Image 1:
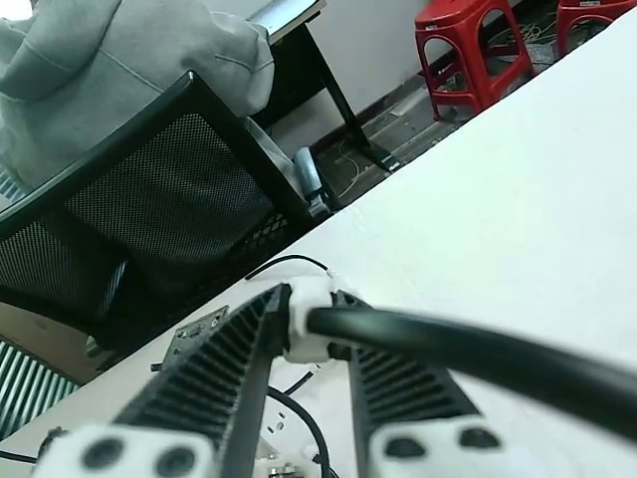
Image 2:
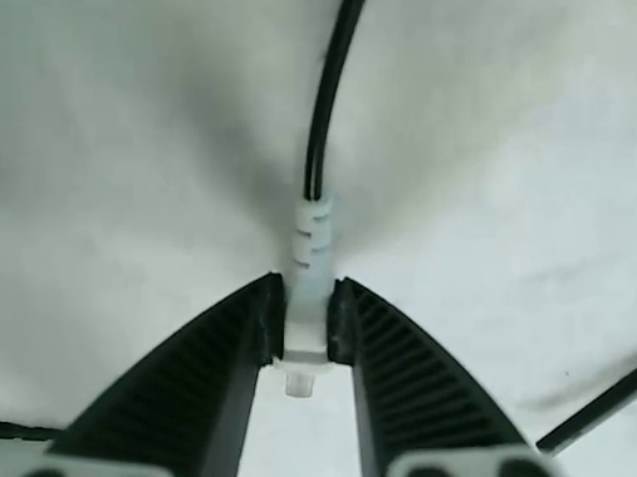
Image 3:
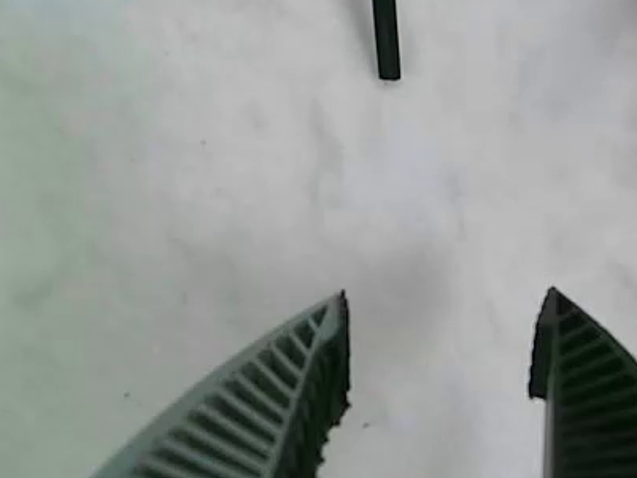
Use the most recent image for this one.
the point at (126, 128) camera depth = 17.6 centimetres
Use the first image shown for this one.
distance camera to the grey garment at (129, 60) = 69.0 centimetres
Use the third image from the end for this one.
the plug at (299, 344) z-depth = 12.1 centimetres
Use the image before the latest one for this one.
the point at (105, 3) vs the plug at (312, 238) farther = the plug at (312, 238)
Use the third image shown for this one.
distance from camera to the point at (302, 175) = 16.4 centimetres
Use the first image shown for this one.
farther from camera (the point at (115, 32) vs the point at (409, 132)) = the point at (409, 132)
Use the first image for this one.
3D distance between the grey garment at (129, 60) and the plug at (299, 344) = 70.8 centimetres
